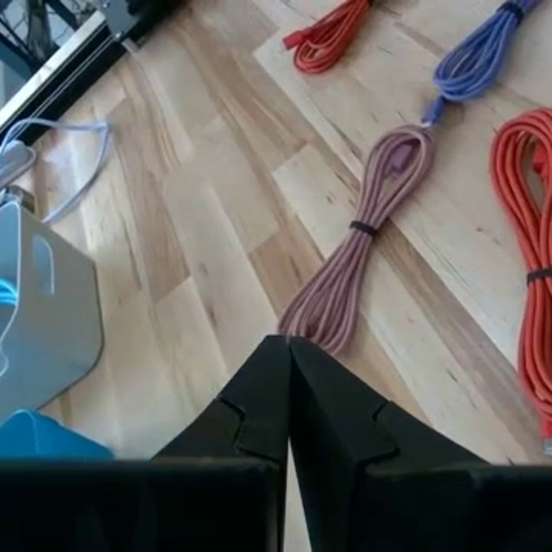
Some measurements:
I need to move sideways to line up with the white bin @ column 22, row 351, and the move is sixteen centimetres left.
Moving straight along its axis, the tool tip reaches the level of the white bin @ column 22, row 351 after twenty centimetres.
